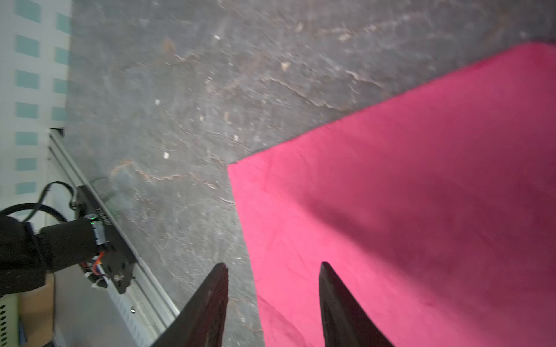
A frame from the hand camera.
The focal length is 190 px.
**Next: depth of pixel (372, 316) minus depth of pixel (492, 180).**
About 3.3 centimetres

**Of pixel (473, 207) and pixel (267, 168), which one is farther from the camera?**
Pixel (267, 168)

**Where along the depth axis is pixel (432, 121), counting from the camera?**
About 10.1 centimetres

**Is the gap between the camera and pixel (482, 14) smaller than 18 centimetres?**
Yes

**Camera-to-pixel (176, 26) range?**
About 20.2 centimetres

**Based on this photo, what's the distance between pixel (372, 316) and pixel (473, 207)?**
About 8.5 centimetres

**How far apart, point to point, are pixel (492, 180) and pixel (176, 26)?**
About 27.2 centimetres

